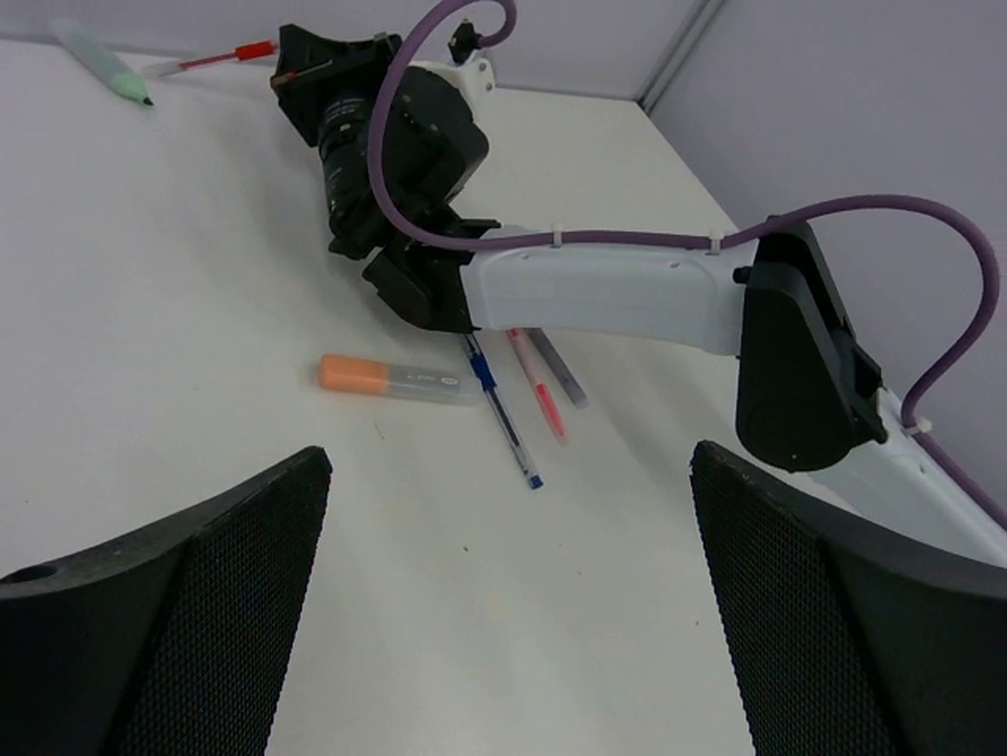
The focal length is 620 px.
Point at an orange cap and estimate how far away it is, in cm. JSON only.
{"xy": [340, 374], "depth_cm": 41.5}
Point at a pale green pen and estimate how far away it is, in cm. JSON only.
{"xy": [74, 38], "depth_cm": 48.6}
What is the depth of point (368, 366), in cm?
42.9
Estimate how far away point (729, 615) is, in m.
0.122
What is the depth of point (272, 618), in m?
0.115
